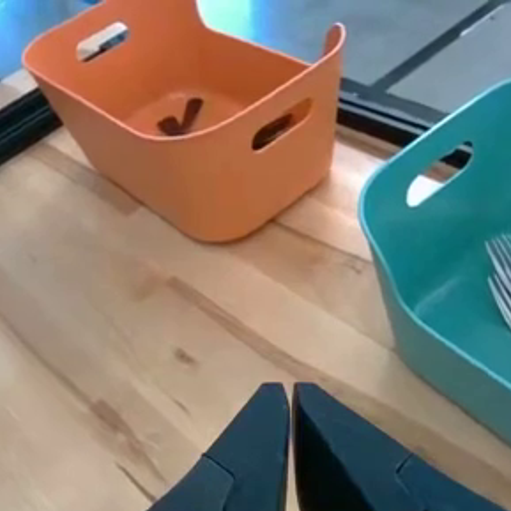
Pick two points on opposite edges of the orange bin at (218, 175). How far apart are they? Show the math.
True size ≈ 25.1 cm
Opposite edges: (44, 94), (333, 143)
Size in the image = √((333 - 44)² + (143 - 94)²) = 293 px
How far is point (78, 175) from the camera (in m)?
0.590
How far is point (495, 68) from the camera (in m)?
2.062
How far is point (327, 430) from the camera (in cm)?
8.4
